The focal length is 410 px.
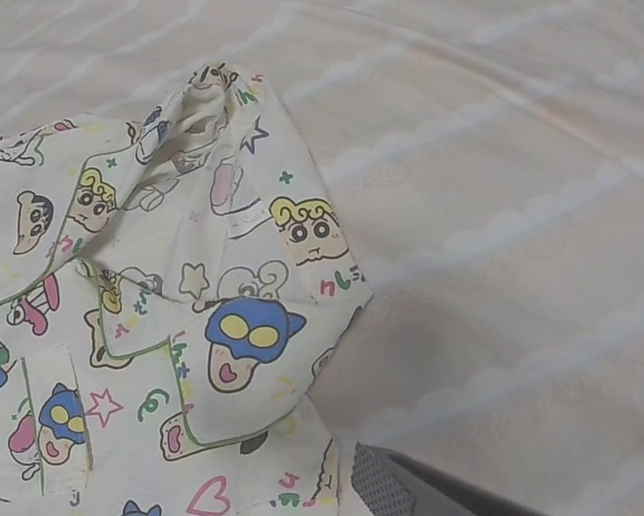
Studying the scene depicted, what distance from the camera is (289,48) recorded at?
1.044ft

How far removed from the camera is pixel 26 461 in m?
0.198

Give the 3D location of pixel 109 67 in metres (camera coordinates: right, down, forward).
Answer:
(-0.189, -0.186, 0.337)

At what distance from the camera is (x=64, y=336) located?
0.743 feet

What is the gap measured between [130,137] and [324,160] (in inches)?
5.31

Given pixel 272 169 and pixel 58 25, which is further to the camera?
pixel 58 25

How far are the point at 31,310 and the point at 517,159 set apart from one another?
1.083 feet

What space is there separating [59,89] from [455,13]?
1.205ft

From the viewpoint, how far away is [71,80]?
336mm

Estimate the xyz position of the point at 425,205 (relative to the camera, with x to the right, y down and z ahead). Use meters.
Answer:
(0.062, -0.031, 0.259)

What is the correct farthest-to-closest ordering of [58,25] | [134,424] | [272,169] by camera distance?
[58,25] → [272,169] → [134,424]

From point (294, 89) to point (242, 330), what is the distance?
19.1 cm

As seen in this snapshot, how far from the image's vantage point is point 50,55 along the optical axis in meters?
0.357

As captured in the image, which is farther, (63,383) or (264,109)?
(264,109)

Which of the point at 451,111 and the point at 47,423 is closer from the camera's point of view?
the point at 47,423

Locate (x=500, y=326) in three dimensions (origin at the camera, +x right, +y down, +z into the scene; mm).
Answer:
(97, 35, 230)

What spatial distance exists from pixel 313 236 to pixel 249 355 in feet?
0.252

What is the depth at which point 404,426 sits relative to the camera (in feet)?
0.695

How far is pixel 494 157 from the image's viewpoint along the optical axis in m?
0.269

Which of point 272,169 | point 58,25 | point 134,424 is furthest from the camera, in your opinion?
point 58,25

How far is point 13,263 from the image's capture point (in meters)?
0.241

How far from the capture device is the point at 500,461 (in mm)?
205

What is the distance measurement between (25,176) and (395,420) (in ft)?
0.948
